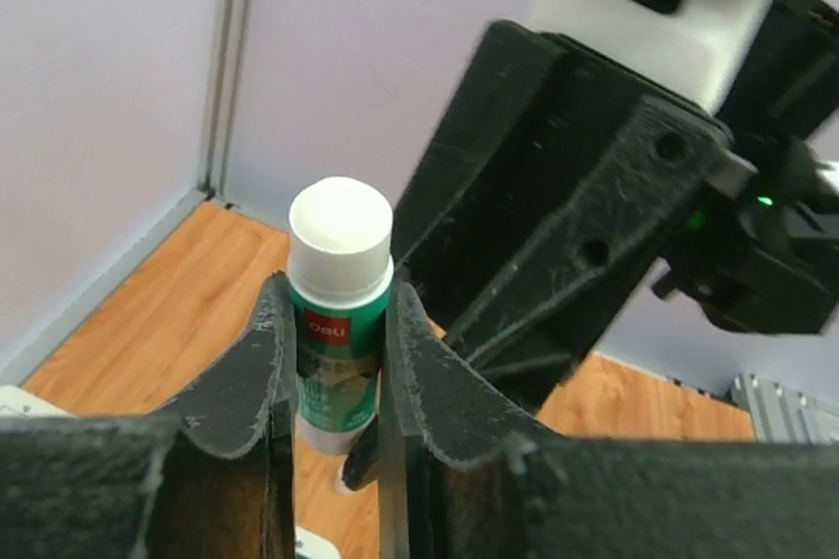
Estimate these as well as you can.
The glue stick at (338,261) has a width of 1.6 centimetres.
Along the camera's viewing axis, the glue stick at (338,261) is 10.9 centimetres out.
